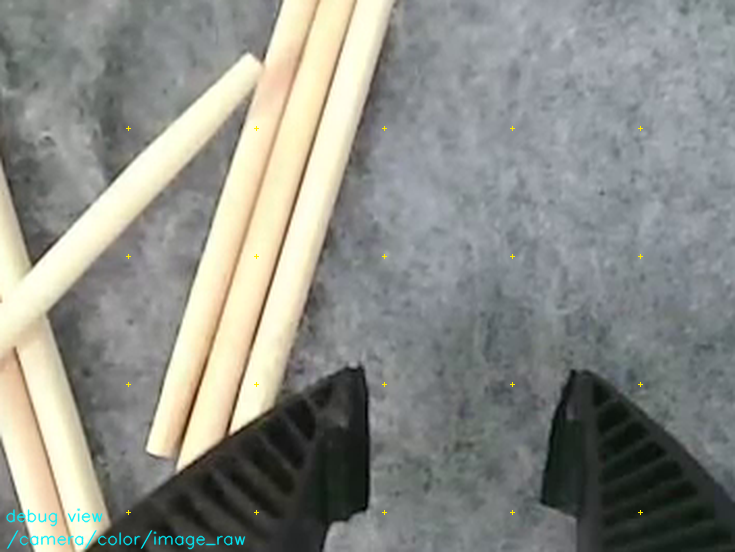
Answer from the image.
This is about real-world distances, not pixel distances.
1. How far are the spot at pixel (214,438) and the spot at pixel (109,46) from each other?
6.5 centimetres
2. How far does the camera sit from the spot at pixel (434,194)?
14.2 centimetres
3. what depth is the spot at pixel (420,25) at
14.4 centimetres
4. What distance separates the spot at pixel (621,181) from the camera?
13.7 centimetres
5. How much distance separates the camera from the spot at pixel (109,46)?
15.3 centimetres
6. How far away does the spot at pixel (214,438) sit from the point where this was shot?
14.3 centimetres
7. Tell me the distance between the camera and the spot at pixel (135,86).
15.2 centimetres
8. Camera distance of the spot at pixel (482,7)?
14.3 centimetres
